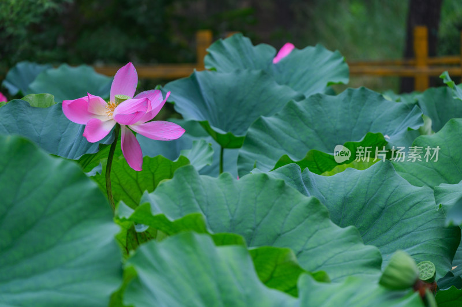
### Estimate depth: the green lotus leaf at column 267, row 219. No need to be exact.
The image puts the green lotus leaf at column 267, row 219 at a depth of 1.3 m.

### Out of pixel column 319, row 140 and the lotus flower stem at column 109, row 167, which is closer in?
Between pixel column 319, row 140 and the lotus flower stem at column 109, row 167, the one more in the foreground is the lotus flower stem at column 109, row 167.

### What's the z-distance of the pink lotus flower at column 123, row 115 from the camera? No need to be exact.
The distance from the camera to the pink lotus flower at column 123, row 115 is 1.4 m.

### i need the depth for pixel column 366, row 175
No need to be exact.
From the viewpoint of this photo, pixel column 366, row 175 is 1.5 m away.

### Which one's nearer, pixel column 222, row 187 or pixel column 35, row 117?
Comparing pixel column 222, row 187 with pixel column 35, row 117, the nearer to the camera is pixel column 222, row 187.

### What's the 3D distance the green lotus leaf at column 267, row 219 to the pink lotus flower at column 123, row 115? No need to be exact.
Between the green lotus leaf at column 267, row 219 and the pink lotus flower at column 123, row 115, the distance is 0.3 m.

